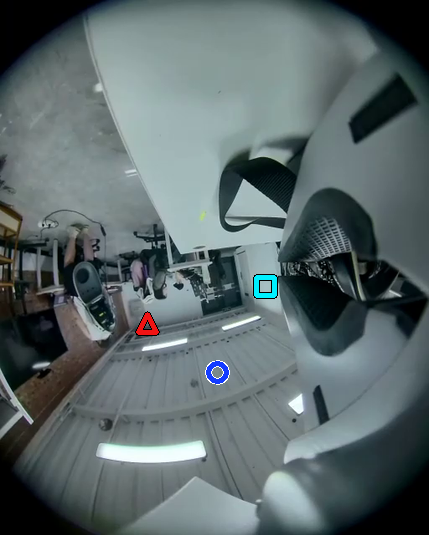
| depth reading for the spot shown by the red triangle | 12.6 ft. |
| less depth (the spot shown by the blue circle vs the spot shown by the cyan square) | The spot shown by the blue circle. |
